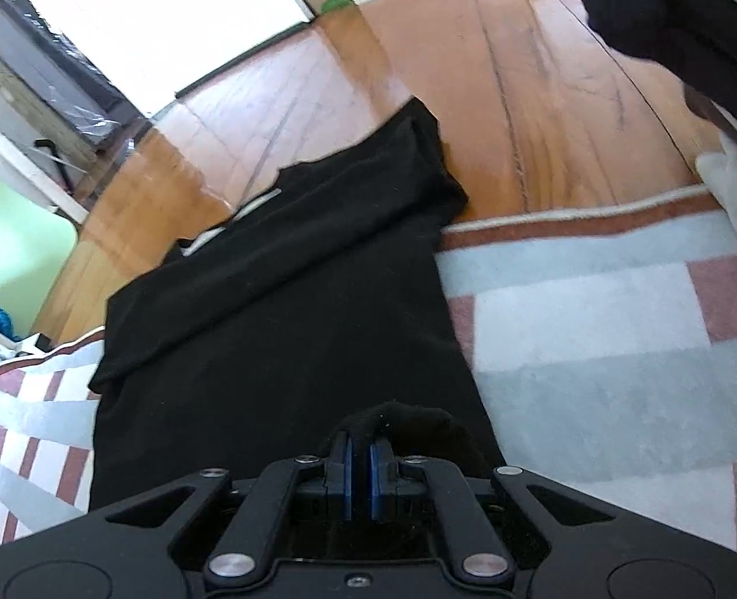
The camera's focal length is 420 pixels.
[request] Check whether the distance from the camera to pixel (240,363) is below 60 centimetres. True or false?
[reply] True
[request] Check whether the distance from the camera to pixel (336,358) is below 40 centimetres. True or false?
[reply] True
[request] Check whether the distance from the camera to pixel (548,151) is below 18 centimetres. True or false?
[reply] False
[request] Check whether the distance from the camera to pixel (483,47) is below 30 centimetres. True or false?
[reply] False
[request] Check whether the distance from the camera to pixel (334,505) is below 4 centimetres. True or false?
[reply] False
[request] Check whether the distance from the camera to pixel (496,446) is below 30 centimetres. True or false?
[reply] True
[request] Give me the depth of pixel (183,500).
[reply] The depth is 7.6 centimetres.
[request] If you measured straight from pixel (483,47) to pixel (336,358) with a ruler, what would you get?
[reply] It comes to 45.1 centimetres.
